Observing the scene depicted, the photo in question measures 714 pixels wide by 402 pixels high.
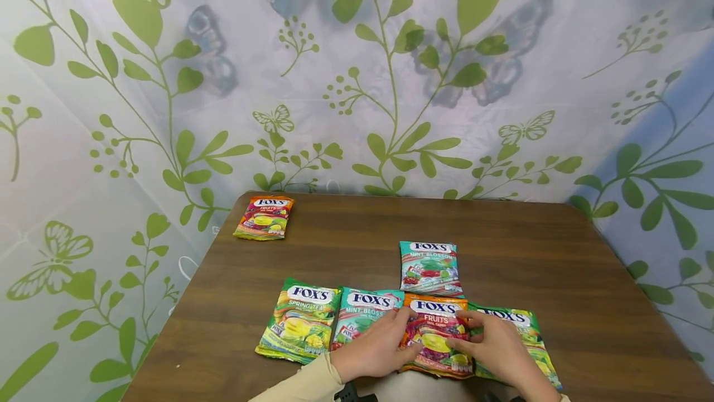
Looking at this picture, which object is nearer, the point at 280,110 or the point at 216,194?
the point at 280,110

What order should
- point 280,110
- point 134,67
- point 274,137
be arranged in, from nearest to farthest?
point 134,67 < point 280,110 < point 274,137

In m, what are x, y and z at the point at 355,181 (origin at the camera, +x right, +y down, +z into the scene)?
(0.010, -0.069, 0.817)

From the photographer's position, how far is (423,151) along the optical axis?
68.2 centimetres

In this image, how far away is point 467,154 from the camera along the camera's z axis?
0.642 meters

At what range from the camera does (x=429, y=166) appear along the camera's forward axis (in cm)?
70.2

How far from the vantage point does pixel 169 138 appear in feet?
1.991

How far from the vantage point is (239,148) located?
0.745 meters

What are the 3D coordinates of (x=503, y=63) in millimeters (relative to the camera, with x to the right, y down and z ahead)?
(280, -283, 483)

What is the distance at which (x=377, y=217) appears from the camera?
0.738m

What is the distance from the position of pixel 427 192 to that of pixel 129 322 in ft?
2.547

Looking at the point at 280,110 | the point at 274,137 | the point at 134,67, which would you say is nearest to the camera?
the point at 134,67

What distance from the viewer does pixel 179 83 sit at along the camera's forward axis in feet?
1.821

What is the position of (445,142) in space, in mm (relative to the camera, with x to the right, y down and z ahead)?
(226, -161, 637)

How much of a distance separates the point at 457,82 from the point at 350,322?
0.567m

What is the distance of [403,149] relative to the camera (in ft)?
2.248

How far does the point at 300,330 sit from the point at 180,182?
0.482 metres

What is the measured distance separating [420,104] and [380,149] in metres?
0.160

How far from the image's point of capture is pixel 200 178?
709 mm

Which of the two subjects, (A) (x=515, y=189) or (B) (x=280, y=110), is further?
(A) (x=515, y=189)

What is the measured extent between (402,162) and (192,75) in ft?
1.750

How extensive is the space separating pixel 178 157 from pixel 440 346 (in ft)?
2.421

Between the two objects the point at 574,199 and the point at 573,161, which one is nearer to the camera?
the point at 573,161
